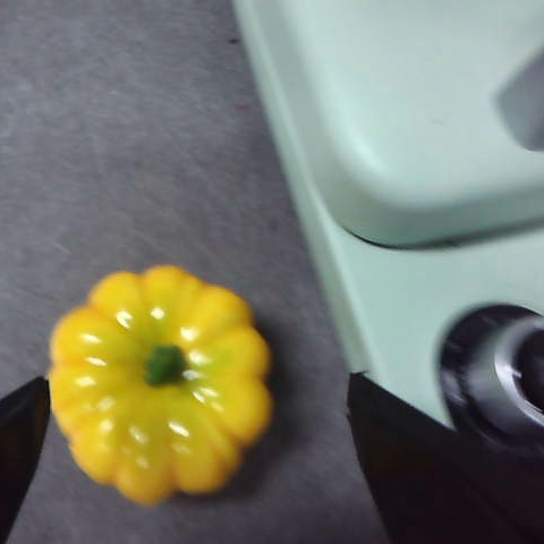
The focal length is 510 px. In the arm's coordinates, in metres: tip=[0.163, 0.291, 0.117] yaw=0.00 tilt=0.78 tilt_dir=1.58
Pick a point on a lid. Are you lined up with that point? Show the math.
Lid: at (422, 99)
Going straight down, the gripper lands at: (201, 420)
Offset right in the picture ≈ 0.068 m
Offset up in the picture ≈ 0.091 m
Picture right, in the arm's axes = (cos(yaw), sin(yaw)) = (cos(0.00), sin(0.00)) = (1.000, 0.000)
Picture up, in the arm's axes = (-sin(yaw), cos(yaw)) = (0.000, 1.000)
Move = offset right × picture right + offset up × picture up = 0.068 × (1.000, 0.000) + 0.091 × (0.000, 1.000) = (0.068, 0.091) m
Target = tip + move = (0.163, 0.291) + (0.068, 0.091) = (0.231, 0.382) m
Length of the move = √(0.068² + 0.091²) = 0.114 m
Lined up (within 0.02 m)? 0.114 ≥ 0.02, so no
